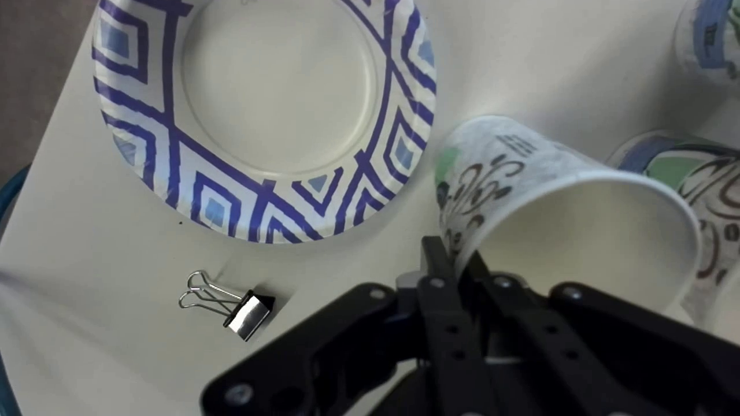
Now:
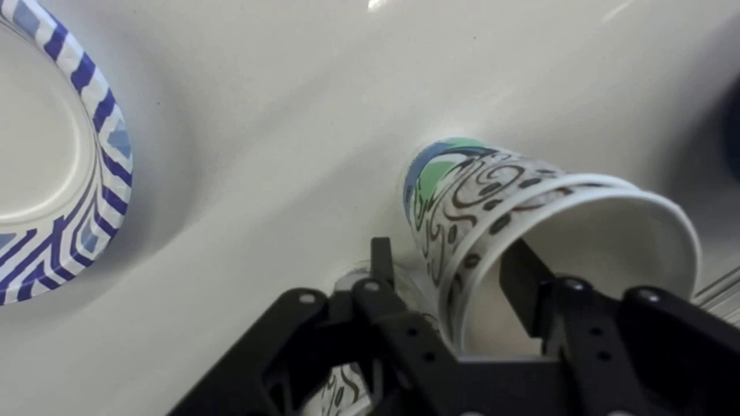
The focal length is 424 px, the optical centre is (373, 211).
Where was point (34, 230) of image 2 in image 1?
[340, 168]
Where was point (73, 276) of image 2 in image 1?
[394, 195]
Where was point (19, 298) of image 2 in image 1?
[355, 223]
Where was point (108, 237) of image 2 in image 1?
[421, 151]
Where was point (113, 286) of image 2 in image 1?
[399, 210]
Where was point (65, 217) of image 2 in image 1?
[364, 150]
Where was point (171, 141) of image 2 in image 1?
[440, 52]
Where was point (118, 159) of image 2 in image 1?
[427, 70]
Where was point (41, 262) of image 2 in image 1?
[364, 189]
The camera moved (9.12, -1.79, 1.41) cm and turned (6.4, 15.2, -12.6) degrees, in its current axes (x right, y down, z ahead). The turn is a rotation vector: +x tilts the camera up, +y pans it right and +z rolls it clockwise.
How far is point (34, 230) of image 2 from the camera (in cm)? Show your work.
In image 1: (340, 168)
Lens distortion: small
Corrected for the turn = (340, 168) rotated by (-6.4, -15.2, 12.6) degrees = (229, 195)
Parallax in x = 229 − 34 = 195 px
Pixels from centre = 229 − 373 = -144 px
Depth = (focal length × move right − pixels from centre × move ahead) ÷ parallax = (424 × 9.12 − (-144) × 1.41) ÷ 195 = (3866.88 − (-203.04)) ÷ 195 = 4069.92 ÷ 195 = 20.9 cm
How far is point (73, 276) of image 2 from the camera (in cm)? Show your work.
In image 1: (394, 195)
Lens distortion: small
Corrected for the turn = (394, 195) rotated by (-6.4, -15.2, 12.6) degrees = (279, 235)
Parallax in x = 279 − 73 = 206 px
Pixels from centre = 279 − 373 = -94 px
Depth = (focal length × move right − pixels from centre × move ahead) ÷ parallax = (424 × 9.12 − (-94) × 1.41) ÷ 206 = (3866.88 − (-132.54)) ÷ 206 = 3999.42 ÷ 206 = 19.4 cm
